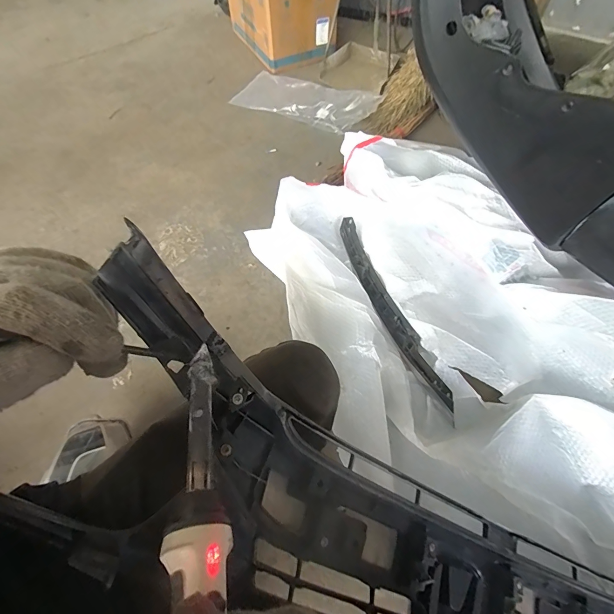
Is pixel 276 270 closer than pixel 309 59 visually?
Yes

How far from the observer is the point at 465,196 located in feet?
3.02

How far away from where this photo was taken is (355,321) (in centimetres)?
84.9

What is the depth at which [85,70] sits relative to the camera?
5.007ft

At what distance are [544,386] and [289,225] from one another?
0.73 metres

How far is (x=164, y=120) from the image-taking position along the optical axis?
137.5 centimetres

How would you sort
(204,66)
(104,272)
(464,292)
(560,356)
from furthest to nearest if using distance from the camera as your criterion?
(204,66) > (464,292) > (560,356) > (104,272)

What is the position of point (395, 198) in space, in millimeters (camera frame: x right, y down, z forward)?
(254, -310, 994)

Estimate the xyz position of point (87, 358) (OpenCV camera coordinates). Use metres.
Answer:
(-0.109, 0.025, 0.173)

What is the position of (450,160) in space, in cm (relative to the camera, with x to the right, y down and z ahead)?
(45.4, -46.1, 109.6)

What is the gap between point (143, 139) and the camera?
1308 millimetres

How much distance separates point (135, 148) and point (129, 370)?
892mm

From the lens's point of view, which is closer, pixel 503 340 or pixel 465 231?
pixel 503 340

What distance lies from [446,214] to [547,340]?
0.41m

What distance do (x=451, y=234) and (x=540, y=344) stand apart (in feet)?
1.19

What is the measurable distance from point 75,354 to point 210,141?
1334 mm

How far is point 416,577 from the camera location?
0.43 metres

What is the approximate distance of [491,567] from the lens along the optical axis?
0.51m

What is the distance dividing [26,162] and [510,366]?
174.6 centimetres

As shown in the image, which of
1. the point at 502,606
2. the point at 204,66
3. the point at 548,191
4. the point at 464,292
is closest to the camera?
the point at 502,606

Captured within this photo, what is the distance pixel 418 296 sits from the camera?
90.8 cm

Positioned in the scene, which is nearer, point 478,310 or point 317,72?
point 478,310

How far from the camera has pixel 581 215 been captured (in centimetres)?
59.3
